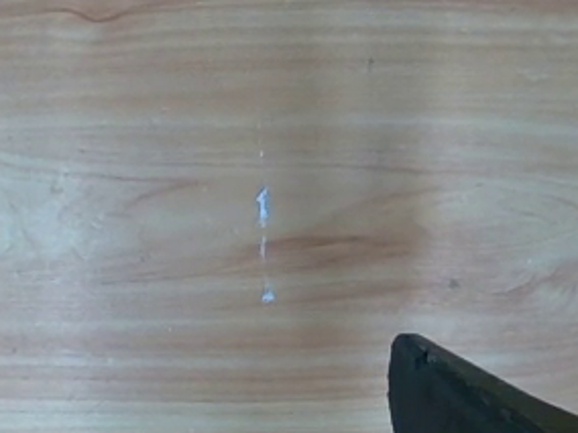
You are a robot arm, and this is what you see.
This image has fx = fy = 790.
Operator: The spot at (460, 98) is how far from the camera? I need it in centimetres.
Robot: ~28.4 centimetres
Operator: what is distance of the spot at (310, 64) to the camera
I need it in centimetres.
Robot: ~28.5 centimetres
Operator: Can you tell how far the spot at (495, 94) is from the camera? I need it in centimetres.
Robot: ~28.3 centimetres
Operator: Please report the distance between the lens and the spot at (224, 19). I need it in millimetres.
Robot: ~284 millimetres
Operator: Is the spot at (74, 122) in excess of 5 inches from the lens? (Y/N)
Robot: Y
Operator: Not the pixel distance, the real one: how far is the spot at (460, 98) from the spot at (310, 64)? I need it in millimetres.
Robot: ~52 millimetres
